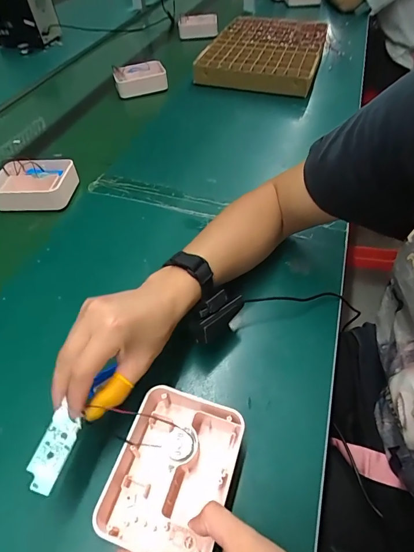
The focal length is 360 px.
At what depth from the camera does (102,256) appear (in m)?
0.539

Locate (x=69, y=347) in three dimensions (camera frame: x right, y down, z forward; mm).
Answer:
(-114, 59, 294)

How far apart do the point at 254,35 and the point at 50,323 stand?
0.948m

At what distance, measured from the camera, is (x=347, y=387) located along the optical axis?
50.2 cm

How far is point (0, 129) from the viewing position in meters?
0.861

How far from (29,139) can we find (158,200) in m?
0.390

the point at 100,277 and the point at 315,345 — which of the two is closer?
the point at 315,345

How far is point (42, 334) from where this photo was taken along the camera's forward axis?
0.439 m

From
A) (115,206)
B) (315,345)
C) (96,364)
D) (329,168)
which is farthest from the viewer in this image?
(115,206)

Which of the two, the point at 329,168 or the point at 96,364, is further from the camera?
the point at 329,168

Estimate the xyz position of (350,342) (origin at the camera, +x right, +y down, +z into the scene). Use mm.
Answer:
(214, 100, 530)

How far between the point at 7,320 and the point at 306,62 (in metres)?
0.844

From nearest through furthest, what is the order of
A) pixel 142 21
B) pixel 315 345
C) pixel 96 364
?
pixel 96 364
pixel 315 345
pixel 142 21

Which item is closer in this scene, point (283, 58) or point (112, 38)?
point (283, 58)

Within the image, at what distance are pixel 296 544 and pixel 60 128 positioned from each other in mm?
846

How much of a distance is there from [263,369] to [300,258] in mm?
183

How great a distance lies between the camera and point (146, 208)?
588 mm

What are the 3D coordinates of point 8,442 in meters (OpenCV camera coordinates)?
(-0.201, 0.169, 0.360)

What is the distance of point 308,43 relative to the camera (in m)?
0.932

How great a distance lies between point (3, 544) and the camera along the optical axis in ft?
1.012

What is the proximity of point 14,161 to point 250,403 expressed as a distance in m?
0.569

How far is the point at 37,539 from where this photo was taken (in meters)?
0.313

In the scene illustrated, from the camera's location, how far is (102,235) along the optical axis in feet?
1.829
